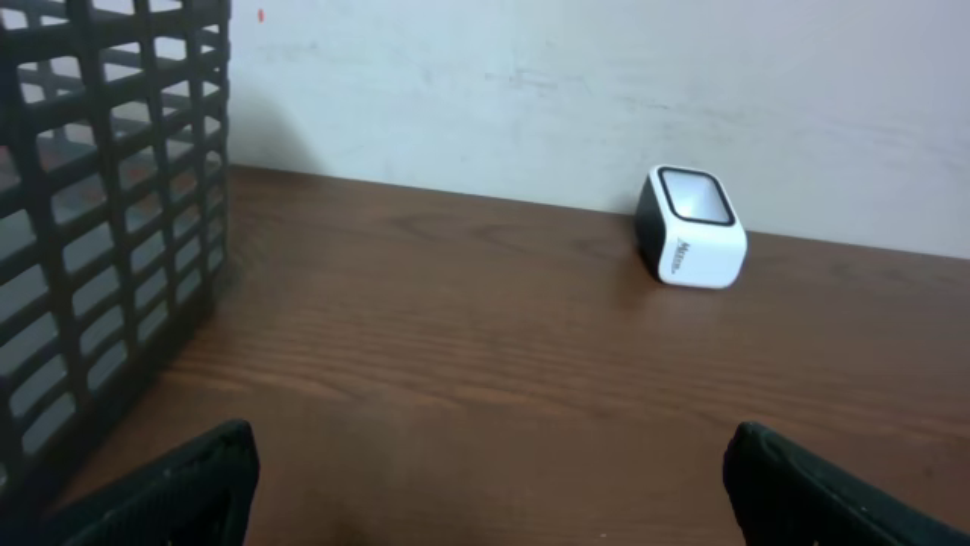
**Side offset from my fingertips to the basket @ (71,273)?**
About 6.7 inches to the left, I think.

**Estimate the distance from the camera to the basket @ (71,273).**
Estimated at 7.8 inches.

